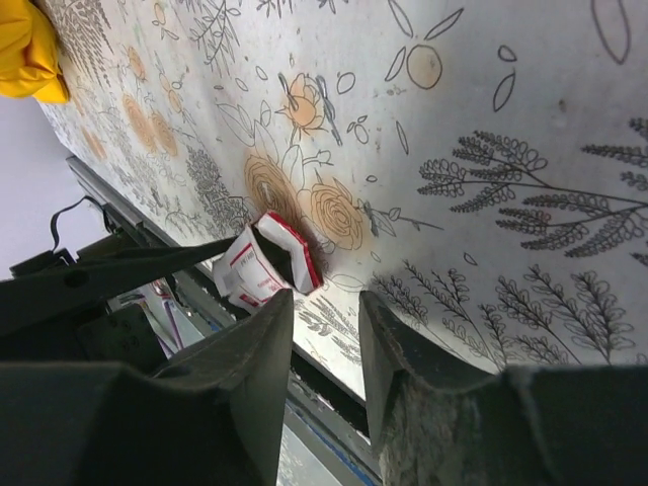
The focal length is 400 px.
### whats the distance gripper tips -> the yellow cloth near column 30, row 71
308 millimeters

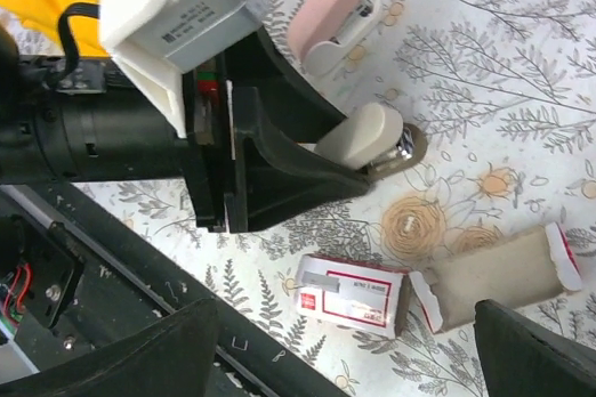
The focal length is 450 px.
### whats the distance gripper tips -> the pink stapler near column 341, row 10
210 millimeters

